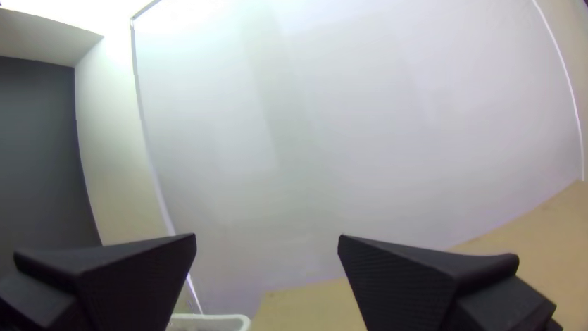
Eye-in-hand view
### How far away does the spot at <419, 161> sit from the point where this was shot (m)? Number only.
0.645

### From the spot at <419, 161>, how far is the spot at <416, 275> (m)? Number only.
0.677

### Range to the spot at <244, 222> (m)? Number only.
0.742

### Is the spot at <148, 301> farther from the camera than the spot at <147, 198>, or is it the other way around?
spot at <147, 198>

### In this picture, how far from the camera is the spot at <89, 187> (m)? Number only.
0.906

